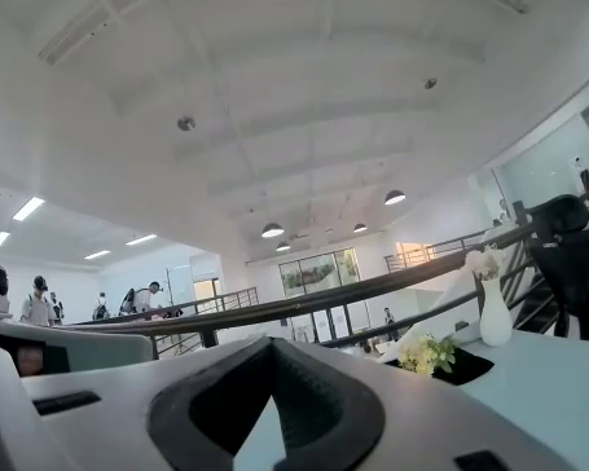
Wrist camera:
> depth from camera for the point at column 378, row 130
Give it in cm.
~410.7 centimeters
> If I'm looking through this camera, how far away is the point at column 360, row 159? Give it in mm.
~5005 millimeters
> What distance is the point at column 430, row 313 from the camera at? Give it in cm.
~83.6 centimeters
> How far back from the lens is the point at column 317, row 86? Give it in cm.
~273.7 centimeters
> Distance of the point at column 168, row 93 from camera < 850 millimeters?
no
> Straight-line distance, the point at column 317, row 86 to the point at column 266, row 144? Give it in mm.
~1551 millimeters
